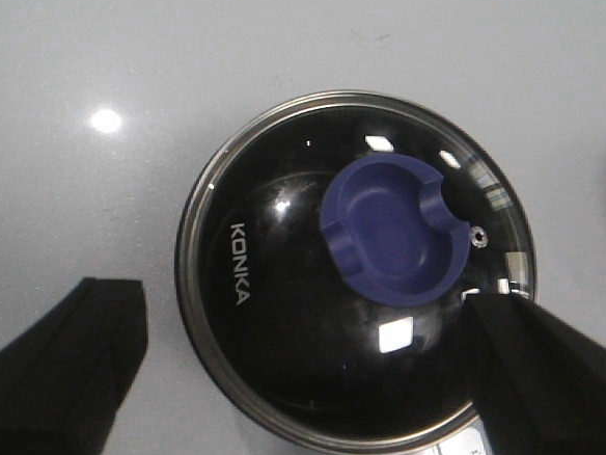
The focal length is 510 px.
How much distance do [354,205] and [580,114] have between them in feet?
0.934

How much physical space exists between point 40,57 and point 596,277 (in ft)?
1.320

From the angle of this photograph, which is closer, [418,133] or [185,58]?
[418,133]

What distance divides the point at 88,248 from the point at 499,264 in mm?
232

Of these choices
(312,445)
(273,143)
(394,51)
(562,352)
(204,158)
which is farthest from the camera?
(394,51)

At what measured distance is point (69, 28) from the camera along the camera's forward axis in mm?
343

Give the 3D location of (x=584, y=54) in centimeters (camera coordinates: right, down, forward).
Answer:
(22.5, -13.8, 40.5)

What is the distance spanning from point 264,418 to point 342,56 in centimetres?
26.0

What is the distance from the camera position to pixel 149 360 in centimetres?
30.2

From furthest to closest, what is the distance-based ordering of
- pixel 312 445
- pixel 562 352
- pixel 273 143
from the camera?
pixel 273 143, pixel 312 445, pixel 562 352

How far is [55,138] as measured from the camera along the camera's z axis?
1.062 ft

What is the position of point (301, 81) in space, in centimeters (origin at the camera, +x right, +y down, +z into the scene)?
(-0.1, -10.4, 36.0)

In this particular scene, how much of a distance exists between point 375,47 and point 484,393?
326mm

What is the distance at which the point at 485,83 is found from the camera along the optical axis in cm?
38.3

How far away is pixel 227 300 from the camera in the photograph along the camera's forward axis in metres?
0.222

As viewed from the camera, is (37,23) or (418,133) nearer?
(418,133)

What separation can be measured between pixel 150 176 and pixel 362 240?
0.183 metres

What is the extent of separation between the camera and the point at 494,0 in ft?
1.331

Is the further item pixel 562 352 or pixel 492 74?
pixel 492 74

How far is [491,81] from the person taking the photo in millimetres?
385

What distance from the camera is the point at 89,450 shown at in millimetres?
81

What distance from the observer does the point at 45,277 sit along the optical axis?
11.95 inches

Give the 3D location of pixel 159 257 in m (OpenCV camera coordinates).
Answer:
(-0.088, 0.018, 0.316)
